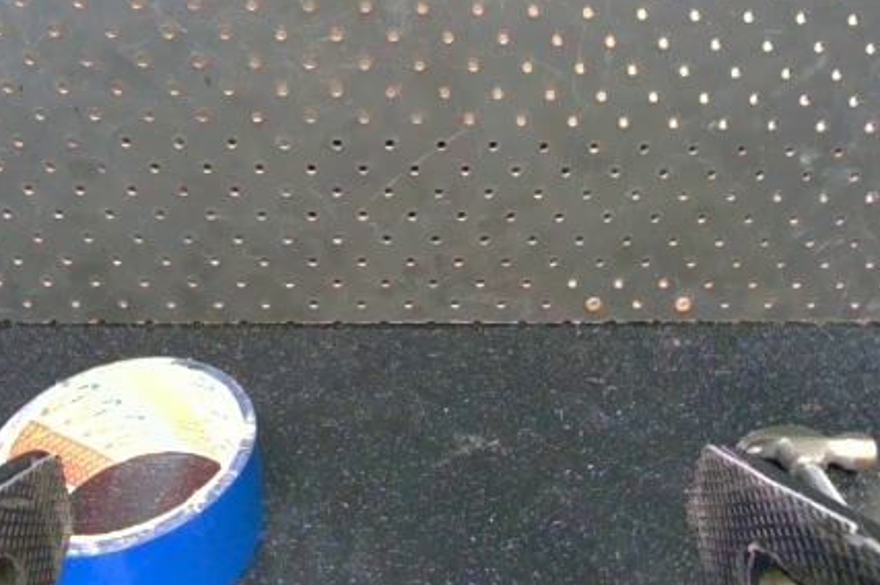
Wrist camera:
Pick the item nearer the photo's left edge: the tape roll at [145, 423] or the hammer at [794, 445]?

The tape roll.

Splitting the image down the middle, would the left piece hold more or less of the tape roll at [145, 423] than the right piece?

More.

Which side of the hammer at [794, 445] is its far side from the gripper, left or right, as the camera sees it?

Right.

